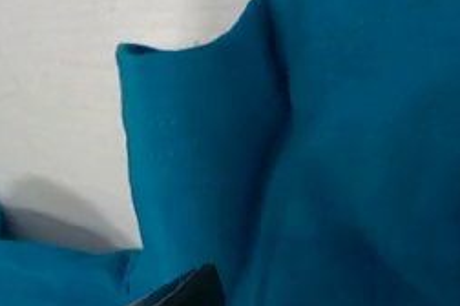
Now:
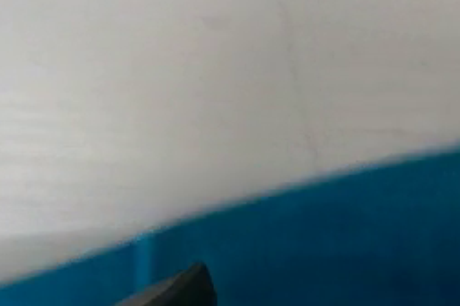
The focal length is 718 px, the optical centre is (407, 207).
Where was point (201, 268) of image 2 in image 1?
on the gripper
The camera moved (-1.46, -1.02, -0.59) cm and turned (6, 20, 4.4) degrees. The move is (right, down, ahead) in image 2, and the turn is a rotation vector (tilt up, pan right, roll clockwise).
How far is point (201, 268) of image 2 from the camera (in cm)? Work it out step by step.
Match in image 1: it moves with the camera, so can't triangulate
Estimated depth ~ 14.2 cm
